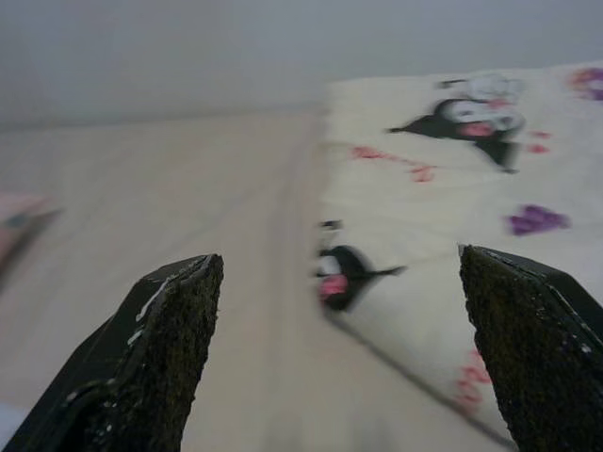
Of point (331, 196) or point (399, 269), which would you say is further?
point (331, 196)

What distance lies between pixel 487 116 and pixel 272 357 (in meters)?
0.52

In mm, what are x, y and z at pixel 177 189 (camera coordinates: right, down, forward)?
(-249, -75, 773)

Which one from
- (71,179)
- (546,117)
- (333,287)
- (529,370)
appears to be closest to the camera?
(529,370)

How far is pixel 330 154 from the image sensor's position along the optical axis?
670 millimetres

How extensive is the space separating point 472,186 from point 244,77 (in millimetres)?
577

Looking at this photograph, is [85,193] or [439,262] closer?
[439,262]

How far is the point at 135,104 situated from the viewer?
3.065 ft

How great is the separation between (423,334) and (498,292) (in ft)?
0.96

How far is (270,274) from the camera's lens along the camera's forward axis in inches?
21.50

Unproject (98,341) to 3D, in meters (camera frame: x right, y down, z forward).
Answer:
(-0.034, 0.019, 0.064)

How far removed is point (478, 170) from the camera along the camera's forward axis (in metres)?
0.56

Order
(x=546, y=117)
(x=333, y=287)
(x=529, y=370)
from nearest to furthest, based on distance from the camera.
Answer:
(x=529, y=370) < (x=333, y=287) < (x=546, y=117)

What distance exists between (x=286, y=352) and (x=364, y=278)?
0.430ft

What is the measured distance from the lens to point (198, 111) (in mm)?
937

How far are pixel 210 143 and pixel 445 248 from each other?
22.72 inches

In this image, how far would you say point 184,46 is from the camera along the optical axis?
844 mm

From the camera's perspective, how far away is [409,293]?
0.37 m

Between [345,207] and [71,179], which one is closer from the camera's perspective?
[345,207]

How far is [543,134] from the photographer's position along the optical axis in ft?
1.97

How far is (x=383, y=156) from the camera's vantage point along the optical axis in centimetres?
61.2

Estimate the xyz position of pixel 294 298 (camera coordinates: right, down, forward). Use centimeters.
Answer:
(-1.1, 9.2, 50.7)
